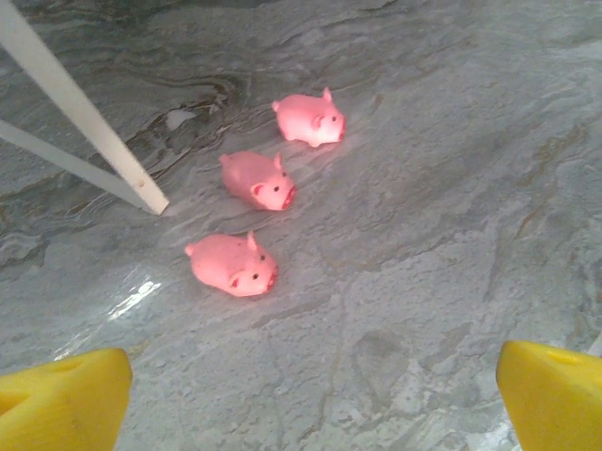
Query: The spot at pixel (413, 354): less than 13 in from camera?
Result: Yes
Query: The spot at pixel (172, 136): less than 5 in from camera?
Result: No
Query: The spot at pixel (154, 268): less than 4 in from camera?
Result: No
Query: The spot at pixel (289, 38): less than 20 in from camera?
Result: Yes
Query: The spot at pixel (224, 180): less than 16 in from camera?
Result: Yes
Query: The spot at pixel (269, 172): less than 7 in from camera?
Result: No
